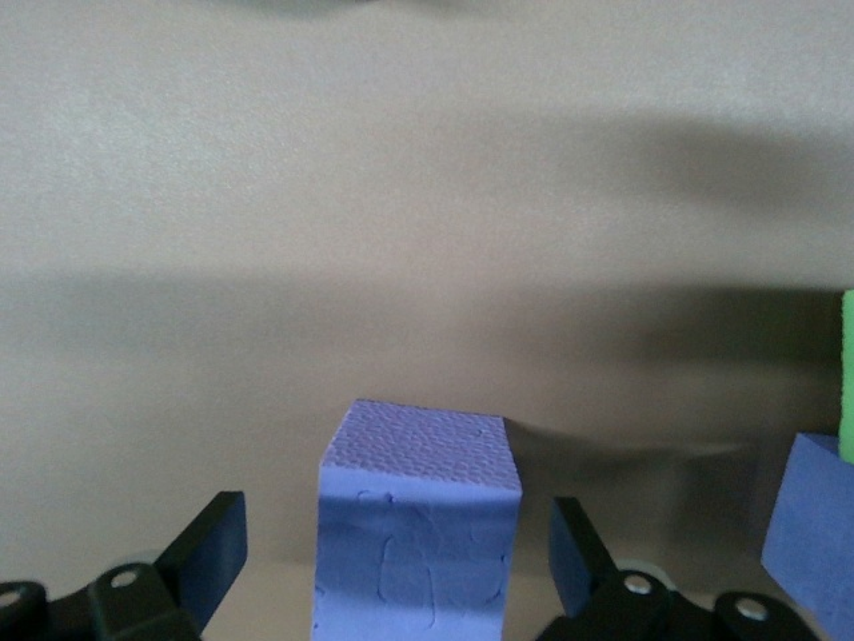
Approaching the small matte purple foam cube near (x=419, y=484) to sweep it over to the purple block near (x=807, y=554): come at it from the right or left, in camera terms?
left
From the camera's view, the space between the small matte purple foam cube near (x=419, y=484) and the purple block near (x=807, y=554) lies on which side of the purple block near (x=807, y=554), left or right?
left
